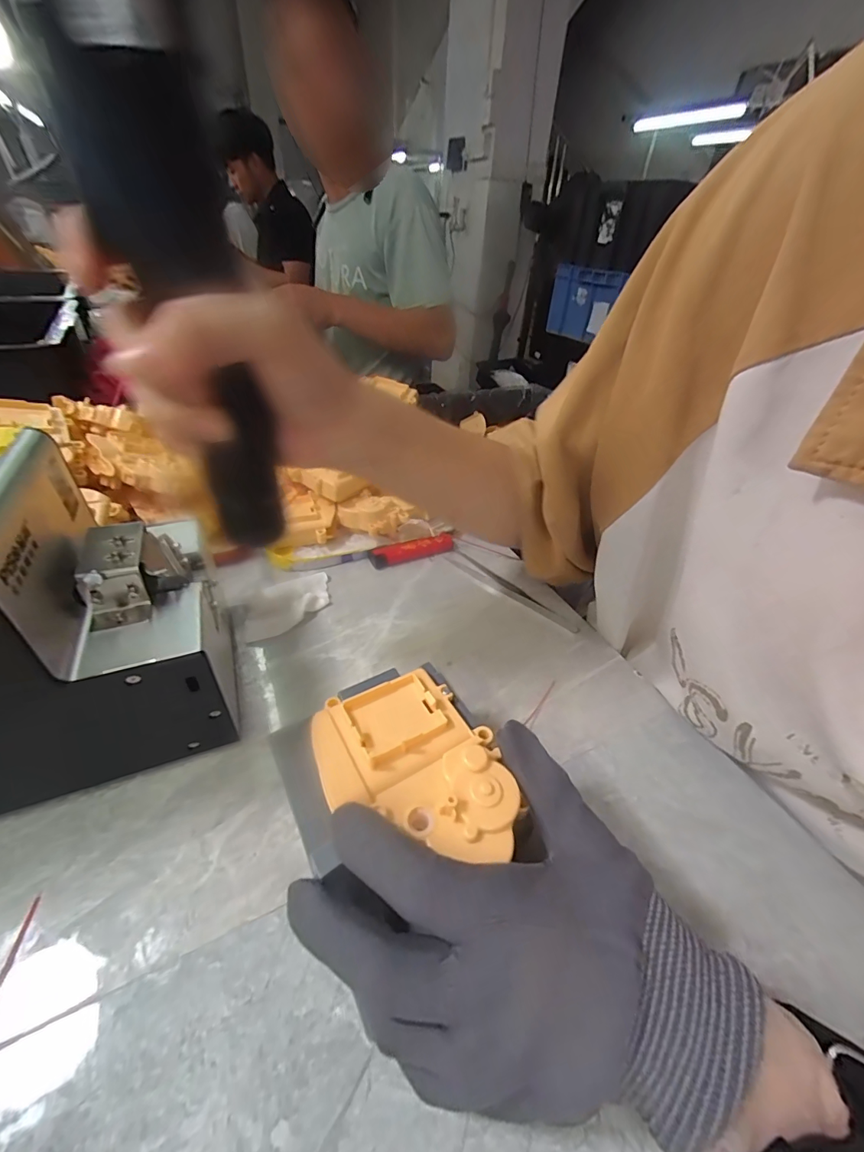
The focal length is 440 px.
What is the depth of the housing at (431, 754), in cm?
18.8
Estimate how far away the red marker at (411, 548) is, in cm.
40.3
